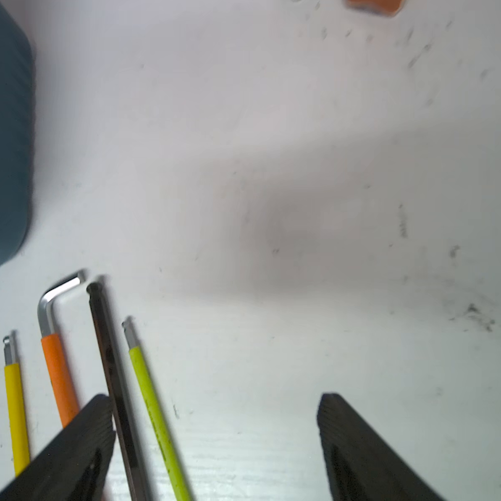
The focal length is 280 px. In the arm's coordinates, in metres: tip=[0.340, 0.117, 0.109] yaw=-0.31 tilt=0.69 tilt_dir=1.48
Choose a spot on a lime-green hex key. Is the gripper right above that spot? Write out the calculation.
Lime-green hex key: pixel (138, 363)
Going straight down, the gripper lands at: (240, 359)
Gap right in the image ≈ -0.070 m
Gap up in the image ≈ -0.004 m
Image right, in the arm's axes = (cos(yaw), sin(yaw)) = (cos(-0.31), sin(-0.31)) = (0.952, -0.305)
Image up, in the arm's axes = (-sin(yaw), cos(yaw)) = (0.305, 0.952)
Move = gap right × image right + gap up × image up = -0.070 × (0.952, -0.305) + (-0.004) × (0.305, 0.952) = (-0.068, 0.018) m
New position = tip + move = (0.340, 0.117) + (-0.068, 0.018) = (0.272, 0.135) m
Length of the move = √((-0.068)² + 0.018²) = 0.070 m
Lined up (within 0.02 m)? 0.070 ≥ 0.02, so no
